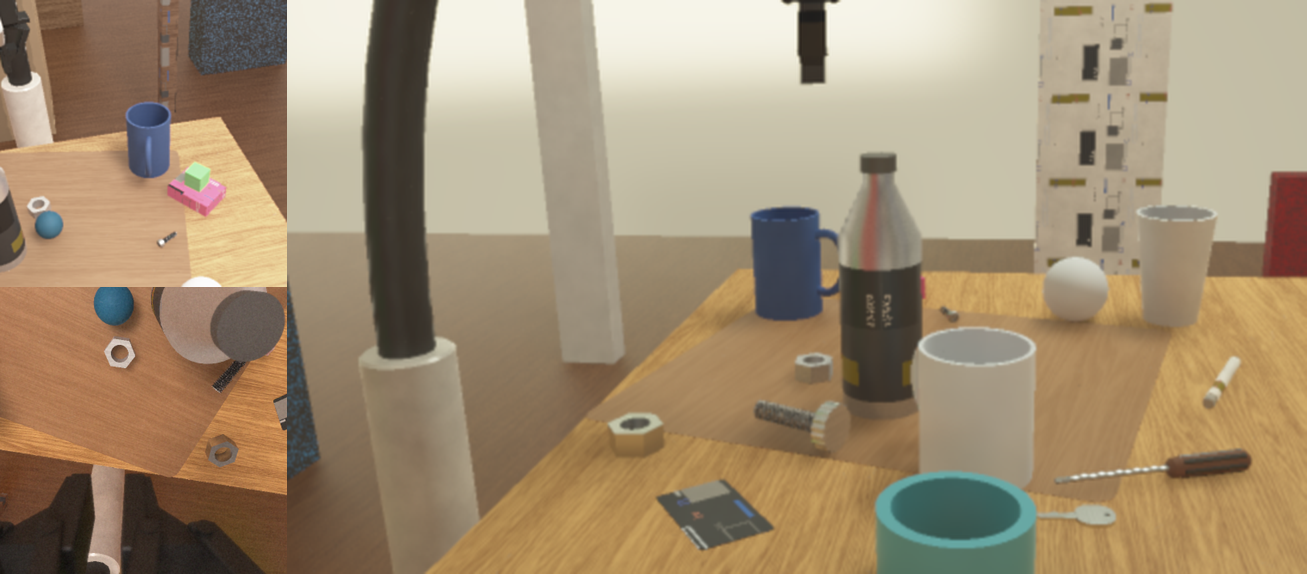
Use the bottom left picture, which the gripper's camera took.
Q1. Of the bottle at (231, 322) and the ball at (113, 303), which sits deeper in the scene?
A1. Probably the ball.

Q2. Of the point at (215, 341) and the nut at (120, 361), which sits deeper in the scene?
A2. Probably the nut at (120, 361).

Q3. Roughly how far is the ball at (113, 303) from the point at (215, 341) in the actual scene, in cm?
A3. Around 17.7 cm.

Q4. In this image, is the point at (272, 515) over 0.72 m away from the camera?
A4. Yes

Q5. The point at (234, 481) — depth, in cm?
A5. 44.5 cm or so.

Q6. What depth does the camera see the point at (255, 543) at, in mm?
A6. It's about 1929 mm away.

